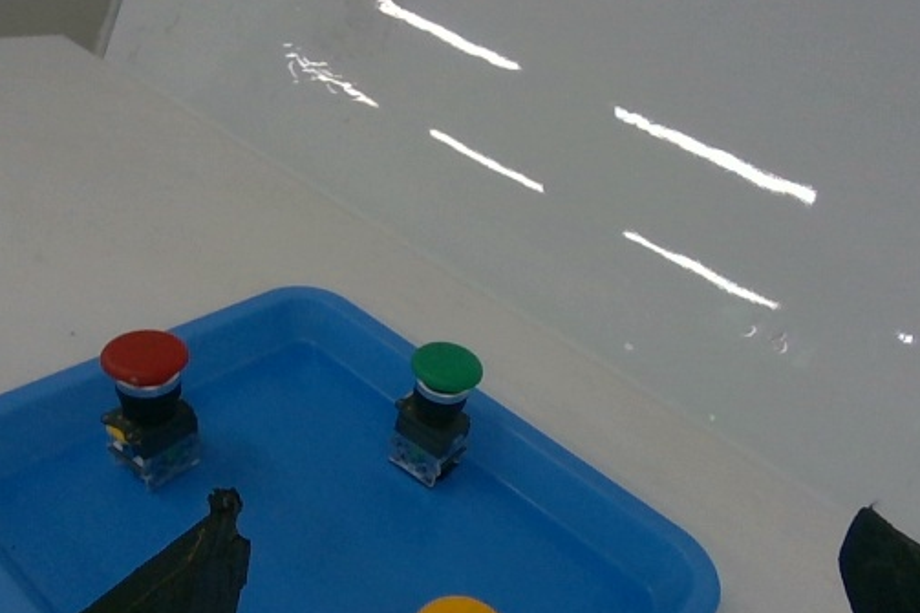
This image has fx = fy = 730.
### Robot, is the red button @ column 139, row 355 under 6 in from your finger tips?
No.

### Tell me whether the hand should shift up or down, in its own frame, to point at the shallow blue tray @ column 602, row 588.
Down.

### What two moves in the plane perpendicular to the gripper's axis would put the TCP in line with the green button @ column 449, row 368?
Left by 1.1 in and down by 4.8 in.

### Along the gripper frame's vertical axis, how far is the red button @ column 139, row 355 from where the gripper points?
Down by 3.7 in.

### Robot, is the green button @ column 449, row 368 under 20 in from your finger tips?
Yes.

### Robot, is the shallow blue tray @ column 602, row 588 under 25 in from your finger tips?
Yes.

